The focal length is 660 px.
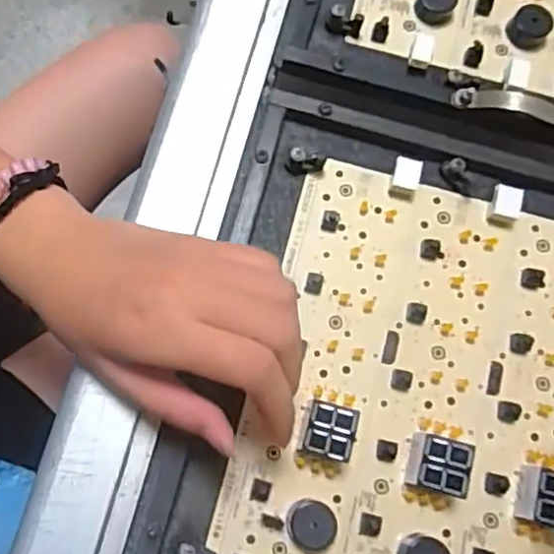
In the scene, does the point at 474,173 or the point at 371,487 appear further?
the point at 474,173

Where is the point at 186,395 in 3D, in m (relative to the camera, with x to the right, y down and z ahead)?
(-0.039, 0.049, 0.278)

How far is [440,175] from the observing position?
368mm

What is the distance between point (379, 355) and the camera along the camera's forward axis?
345 millimetres

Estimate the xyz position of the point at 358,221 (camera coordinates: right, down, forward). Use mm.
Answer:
(42, -30, 359)

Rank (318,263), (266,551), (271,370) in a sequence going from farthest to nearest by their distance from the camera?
(318,263) > (266,551) > (271,370)

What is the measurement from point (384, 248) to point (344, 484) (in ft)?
0.39

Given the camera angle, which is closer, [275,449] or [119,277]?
[119,277]

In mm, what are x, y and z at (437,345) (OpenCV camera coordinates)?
(79, 34, 350)

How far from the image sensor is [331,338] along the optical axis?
343 mm

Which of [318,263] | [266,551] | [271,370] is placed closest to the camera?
[271,370]

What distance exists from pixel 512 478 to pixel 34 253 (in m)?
0.25

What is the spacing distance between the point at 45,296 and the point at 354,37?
0.23 m

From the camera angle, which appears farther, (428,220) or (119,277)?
(428,220)

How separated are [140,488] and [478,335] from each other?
0.604 ft

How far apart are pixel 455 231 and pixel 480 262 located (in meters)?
0.02

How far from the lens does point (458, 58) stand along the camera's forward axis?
385 mm

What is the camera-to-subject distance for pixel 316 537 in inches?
12.40

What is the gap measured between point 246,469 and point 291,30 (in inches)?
9.33

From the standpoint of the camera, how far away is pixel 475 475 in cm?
33.8

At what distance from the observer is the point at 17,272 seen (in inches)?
11.55

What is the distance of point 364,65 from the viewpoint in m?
0.37

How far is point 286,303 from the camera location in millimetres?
276
